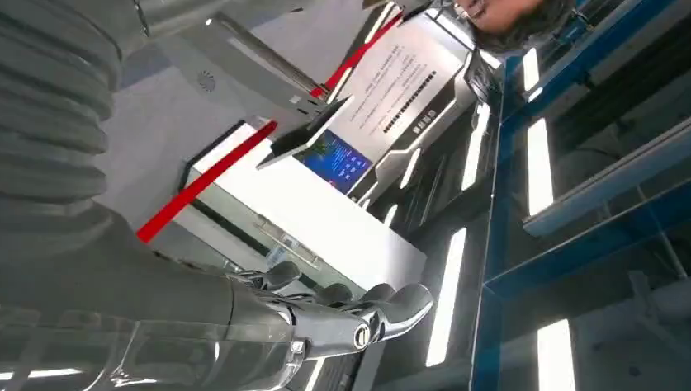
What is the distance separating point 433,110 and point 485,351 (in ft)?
17.08

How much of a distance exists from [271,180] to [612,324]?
286.9 centimetres

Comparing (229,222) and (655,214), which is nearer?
(655,214)

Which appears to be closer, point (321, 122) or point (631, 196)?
point (321, 122)

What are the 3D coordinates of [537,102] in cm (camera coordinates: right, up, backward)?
(208.1, 101.0, -385.8)

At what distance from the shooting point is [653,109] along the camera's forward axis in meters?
2.69

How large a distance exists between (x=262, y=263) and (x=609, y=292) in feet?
9.78

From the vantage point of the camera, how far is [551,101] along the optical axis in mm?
3828

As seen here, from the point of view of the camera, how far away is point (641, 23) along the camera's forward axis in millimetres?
3208

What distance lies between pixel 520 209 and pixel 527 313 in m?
0.96

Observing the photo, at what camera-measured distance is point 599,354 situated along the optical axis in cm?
181.7

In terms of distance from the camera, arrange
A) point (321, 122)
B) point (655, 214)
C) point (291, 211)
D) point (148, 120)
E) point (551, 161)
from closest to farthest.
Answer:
1. point (321, 122)
2. point (655, 214)
3. point (148, 120)
4. point (551, 161)
5. point (291, 211)

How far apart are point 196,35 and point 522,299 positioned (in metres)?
2.48

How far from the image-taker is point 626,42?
10.931ft

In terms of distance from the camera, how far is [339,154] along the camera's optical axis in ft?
24.39

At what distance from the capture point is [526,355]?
2.11m

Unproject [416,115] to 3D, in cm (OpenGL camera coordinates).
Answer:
(135.8, 154.0, -683.7)

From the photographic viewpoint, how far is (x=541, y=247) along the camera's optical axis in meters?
2.52

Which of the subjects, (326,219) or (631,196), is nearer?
(631,196)

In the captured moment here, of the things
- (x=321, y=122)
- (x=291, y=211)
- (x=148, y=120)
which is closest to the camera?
(x=321, y=122)

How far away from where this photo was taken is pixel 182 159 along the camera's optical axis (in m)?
3.28

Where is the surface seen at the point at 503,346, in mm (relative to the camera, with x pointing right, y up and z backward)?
(1025, -986, -2294)

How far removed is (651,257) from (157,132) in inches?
125.04
